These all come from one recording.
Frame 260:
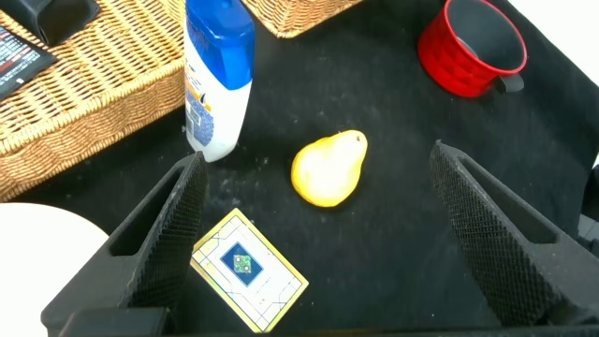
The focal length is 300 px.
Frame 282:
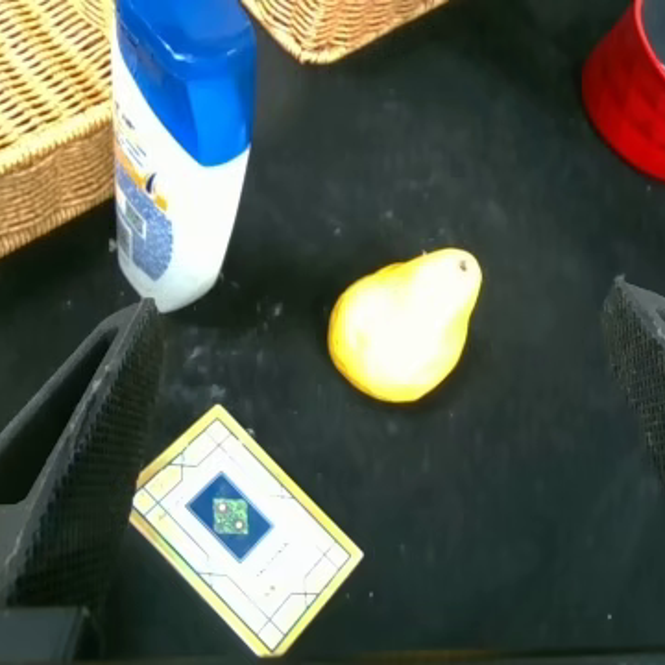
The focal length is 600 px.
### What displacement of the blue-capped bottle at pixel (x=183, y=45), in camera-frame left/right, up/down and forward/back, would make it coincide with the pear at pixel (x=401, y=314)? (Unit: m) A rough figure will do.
0.07 m right, 0.07 m down and 0.12 m forward

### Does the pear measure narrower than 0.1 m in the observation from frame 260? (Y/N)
Y

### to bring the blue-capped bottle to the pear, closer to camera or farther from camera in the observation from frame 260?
farther

